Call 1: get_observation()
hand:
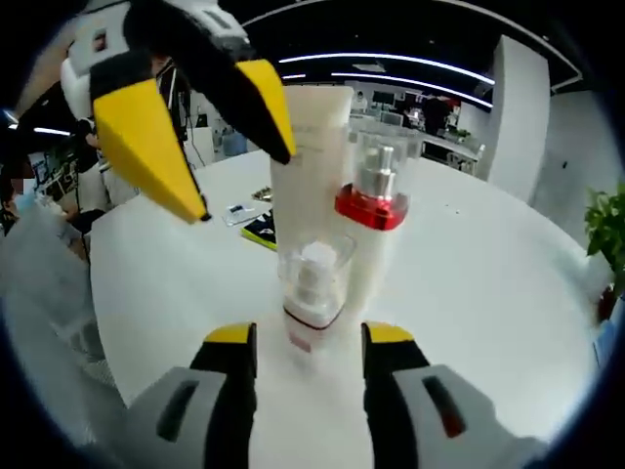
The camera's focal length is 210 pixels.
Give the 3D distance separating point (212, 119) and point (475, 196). It's about 456.4 centimeters.
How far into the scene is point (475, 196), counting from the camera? That's 48.9 centimeters.
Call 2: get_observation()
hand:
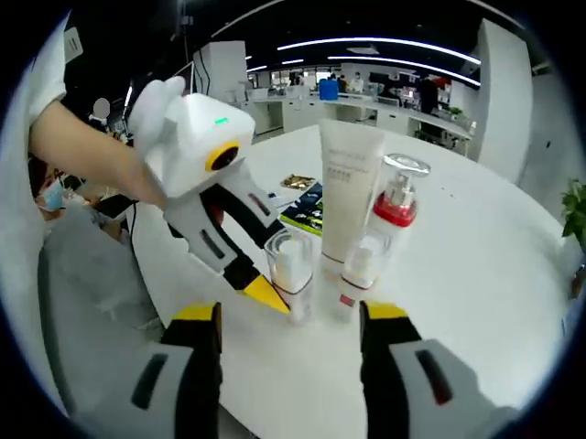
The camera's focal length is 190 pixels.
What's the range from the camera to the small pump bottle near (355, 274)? Around 13.7 centimeters.
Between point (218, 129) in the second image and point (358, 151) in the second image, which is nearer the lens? The closer one is point (218, 129) in the second image.
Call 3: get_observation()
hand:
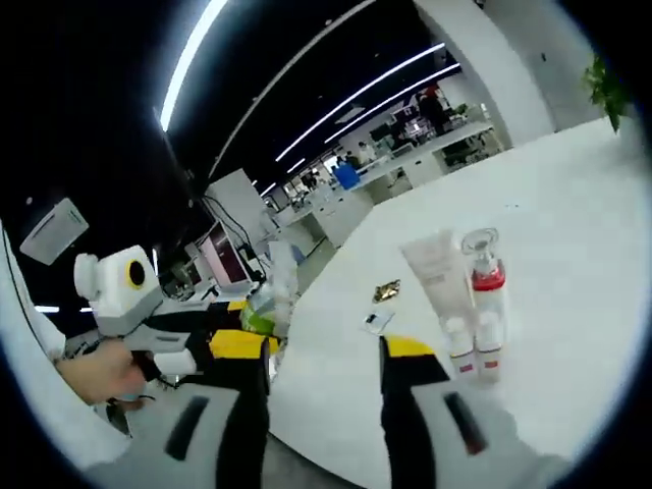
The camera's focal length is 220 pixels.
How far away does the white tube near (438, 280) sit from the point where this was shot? Approximately 19.2 centimeters.
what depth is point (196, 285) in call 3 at Looks like 144.8 centimeters.
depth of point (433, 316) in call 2 16.8 centimeters from the camera.
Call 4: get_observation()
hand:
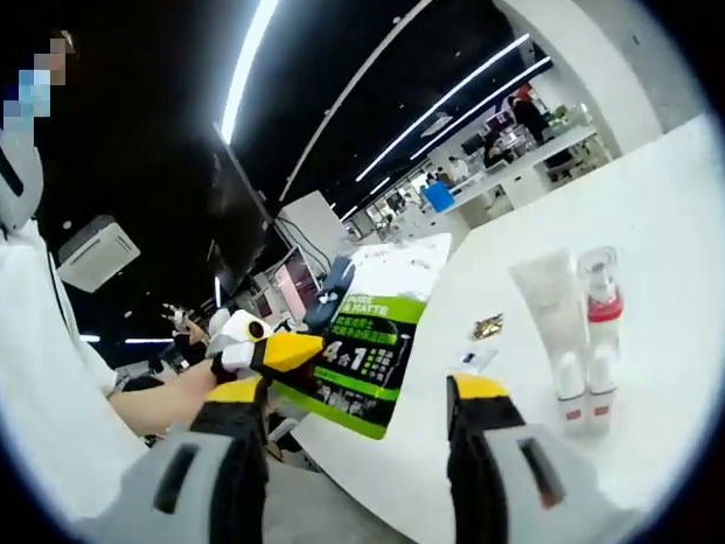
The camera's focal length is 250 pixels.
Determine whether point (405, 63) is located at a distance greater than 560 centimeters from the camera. Nope.
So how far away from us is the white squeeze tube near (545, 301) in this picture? Approximately 16.6 centimeters.
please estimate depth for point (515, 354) Estimated at 31.4 centimeters.
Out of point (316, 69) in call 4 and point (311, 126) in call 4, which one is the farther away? Farther: point (311, 126) in call 4
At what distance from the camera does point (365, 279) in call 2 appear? Somewhere near 13.5 centimeters.
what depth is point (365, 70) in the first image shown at The camera is 418.1 centimeters from point (365, 70) in the first image shown.
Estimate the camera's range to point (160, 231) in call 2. Estimated at 33.4 centimeters.
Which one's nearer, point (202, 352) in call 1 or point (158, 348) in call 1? Going with point (202, 352) in call 1.
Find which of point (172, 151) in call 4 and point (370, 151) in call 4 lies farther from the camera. Point (370, 151) in call 4.
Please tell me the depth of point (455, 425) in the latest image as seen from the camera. Approximately 7.6 centimeters.
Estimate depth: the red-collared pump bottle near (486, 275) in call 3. The camera is 15.9 centimeters from the red-collared pump bottle near (486, 275) in call 3.
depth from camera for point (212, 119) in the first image Depth: 347.8 centimeters.
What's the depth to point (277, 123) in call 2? Close to 373.8 centimeters.
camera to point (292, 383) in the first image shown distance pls Somewhere near 13.0 centimeters.
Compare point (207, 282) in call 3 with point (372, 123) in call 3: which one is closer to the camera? Point (207, 282) in call 3 sits closer.
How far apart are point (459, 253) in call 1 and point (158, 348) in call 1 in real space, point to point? Roughly 41.4 centimeters.
